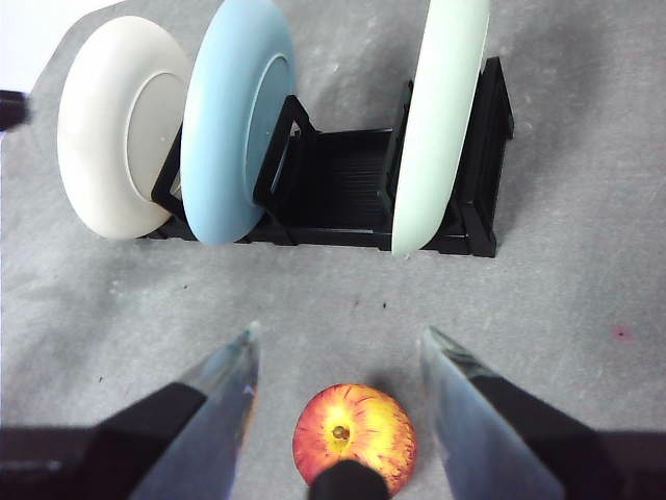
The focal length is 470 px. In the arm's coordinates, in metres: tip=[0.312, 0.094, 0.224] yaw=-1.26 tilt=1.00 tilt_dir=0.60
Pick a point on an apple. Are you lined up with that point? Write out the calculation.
Apple: at (354, 431)
Going straight down, the gripper lands at: (470, 457)
Gap right in the picture ≈ -0.056 m
Gap up in the picture ≈ 0.008 m
Picture right, in the arm's axes = (cos(yaw), sin(yaw)) = (cos(-1.26), sin(-1.26)) = (0.306, -0.952)
Picture up, in the arm's axes = (-sin(yaw), cos(yaw)) = (0.952, 0.306)
Move = gap right × picture right + gap up × picture up = -0.056 × (0.306, -0.952) + 0.008 × (0.952, 0.306) = (-0.010, 0.056) m
Target = tip + move = (0.312, 0.094) + (-0.010, 0.056) = (0.302, 0.150) m
Length of the move = √((-0.010)² + 0.056²) = 0.057 m
Lined up (within 0.02 m)? 0.057 ≥ 0.02, so no
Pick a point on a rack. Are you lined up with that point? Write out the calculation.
Rack: at (343, 177)
Going straight down, the gripper lands at: (470, 457)
Gap right in the picture ≈ -0.081 m
Gap up in the picture ≈ 0.242 m
Picture right, in the arm's axes = (cos(yaw), sin(yaw)) = (cos(-1.26), sin(-1.26)) = (0.306, -0.952)
Picture up, in the arm's axes = (-sin(yaw), cos(yaw)) = (0.952, 0.306)
Move = gap right × picture right + gap up × picture up = -0.081 × (0.306, -0.952) + 0.242 × (0.952, 0.306) = (0.206, 0.151) m
Target = tip + move = (0.312, 0.094) + (0.206, 0.151) = (0.518, 0.245) m
Length of the move = √(0.206² + 0.151²) = 0.255 m
Lined up (within 0.02 m)? 0.255 ≥ 0.02, so no
